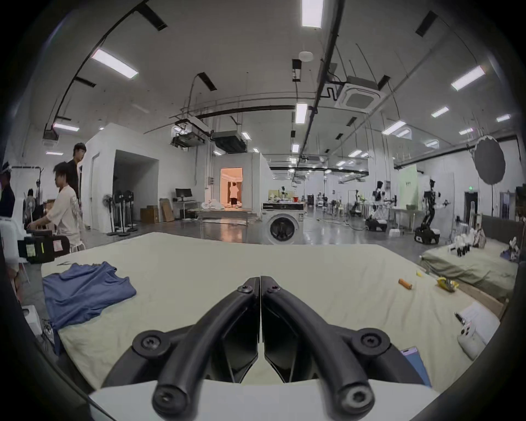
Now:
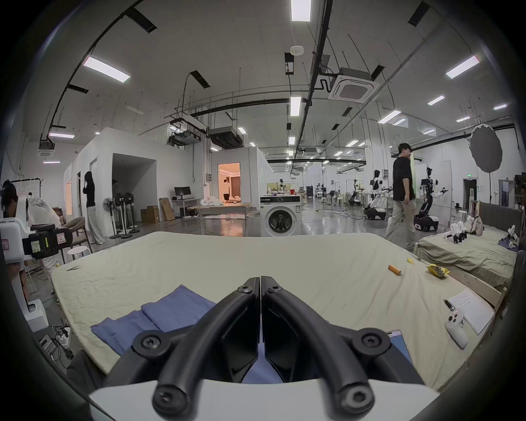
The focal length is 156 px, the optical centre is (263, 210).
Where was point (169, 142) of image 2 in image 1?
[173, 143]
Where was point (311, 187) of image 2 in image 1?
[312, 196]
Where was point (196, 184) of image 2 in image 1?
[197, 187]
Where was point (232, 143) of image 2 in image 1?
[236, 148]
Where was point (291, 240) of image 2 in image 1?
[295, 248]
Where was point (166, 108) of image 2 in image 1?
[171, 109]
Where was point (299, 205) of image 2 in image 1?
[302, 213]
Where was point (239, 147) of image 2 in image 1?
[243, 152]
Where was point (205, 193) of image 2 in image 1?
[206, 196]
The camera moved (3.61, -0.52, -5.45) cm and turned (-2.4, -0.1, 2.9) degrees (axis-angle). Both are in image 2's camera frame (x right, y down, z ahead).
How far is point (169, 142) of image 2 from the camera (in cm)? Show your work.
Same point in image 1: (173, 143)
Lens distortion: too large to triangulate
Depth ≈ 565.5 cm
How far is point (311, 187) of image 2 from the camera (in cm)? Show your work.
Same point in image 1: (312, 196)
Lens distortion: small
Corrected for the turn = (312, 196) rotated by (2.4, 0.1, -2.9) degrees = (312, 187)
Shift in x = 312 - 311 = 1 px, too small to triangulate
Depth ≈ 799.5 cm
